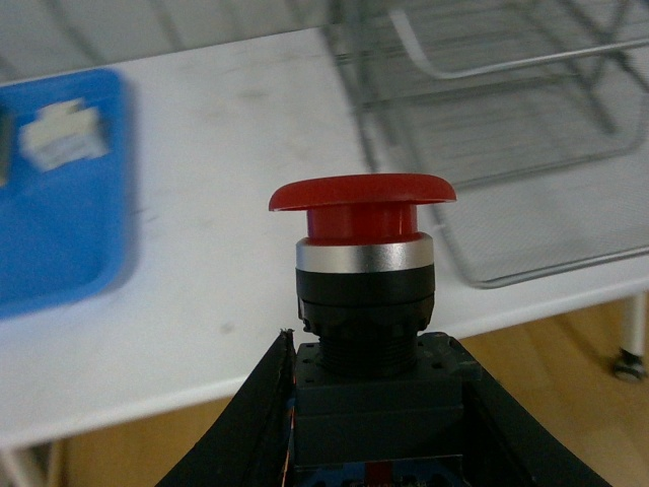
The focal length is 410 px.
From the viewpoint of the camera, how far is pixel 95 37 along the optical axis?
522 mm

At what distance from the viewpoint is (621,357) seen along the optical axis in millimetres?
1067

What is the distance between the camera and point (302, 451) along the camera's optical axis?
7.6cm

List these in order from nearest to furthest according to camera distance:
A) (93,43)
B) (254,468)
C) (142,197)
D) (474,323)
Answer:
(254,468) → (474,323) → (142,197) → (93,43)

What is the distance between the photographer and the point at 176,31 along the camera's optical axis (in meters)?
0.542

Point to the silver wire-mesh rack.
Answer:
(527, 152)

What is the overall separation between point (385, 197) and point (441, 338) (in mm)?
40

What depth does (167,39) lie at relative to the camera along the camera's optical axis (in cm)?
54.8

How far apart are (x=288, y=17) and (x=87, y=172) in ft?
1.108

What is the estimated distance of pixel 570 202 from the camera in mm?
414

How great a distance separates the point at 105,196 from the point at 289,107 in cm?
24.3

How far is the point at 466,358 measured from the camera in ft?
0.284

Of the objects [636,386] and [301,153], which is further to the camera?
[636,386]

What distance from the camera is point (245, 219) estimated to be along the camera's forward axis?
430 millimetres

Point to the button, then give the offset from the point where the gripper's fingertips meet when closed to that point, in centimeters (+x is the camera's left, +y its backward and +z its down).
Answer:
(362,265), offset (0.2, 2.6, -1.8)

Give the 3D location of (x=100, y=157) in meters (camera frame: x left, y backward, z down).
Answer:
(0.267, -0.481, -0.110)

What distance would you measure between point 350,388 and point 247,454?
0.072 ft

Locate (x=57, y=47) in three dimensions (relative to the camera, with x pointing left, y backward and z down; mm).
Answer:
(348, -523, -263)

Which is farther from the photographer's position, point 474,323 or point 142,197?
point 142,197
